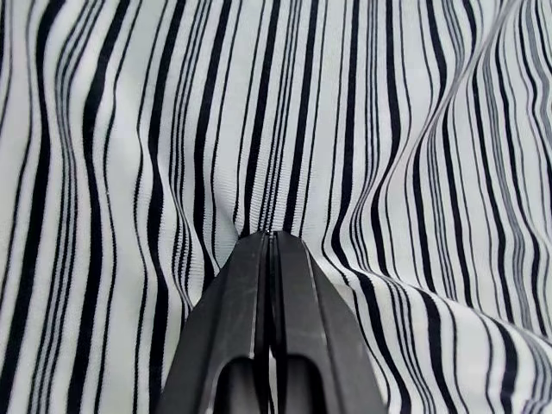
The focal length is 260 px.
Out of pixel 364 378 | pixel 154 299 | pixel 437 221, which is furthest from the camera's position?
pixel 437 221

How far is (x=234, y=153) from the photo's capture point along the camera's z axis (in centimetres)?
9.7

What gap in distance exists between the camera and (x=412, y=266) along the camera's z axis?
126 millimetres

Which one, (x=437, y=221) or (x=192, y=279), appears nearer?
(x=192, y=279)

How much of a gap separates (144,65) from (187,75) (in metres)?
0.014

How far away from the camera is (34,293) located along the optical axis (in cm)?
7.8

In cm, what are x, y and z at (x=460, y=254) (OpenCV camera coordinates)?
(9.6, 1.8, 13.6)

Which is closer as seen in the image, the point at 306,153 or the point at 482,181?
the point at 306,153

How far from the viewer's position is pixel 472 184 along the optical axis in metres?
0.139

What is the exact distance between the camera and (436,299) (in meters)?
0.118

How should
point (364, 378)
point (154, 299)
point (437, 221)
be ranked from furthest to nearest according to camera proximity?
point (437, 221)
point (154, 299)
point (364, 378)

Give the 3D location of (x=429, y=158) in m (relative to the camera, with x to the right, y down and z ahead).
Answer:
(0.075, -0.030, 0.127)

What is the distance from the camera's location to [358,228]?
120mm

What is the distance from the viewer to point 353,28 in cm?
11.6

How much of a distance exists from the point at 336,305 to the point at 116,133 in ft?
0.281

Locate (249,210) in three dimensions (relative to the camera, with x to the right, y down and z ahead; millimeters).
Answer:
(-9, -4, 96)

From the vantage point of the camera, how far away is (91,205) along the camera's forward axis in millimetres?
84

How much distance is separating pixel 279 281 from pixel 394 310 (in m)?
0.069

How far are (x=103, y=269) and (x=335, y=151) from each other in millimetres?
93

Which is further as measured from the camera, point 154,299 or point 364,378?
point 154,299

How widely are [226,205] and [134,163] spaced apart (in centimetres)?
3.3

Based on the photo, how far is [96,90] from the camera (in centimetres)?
8.5
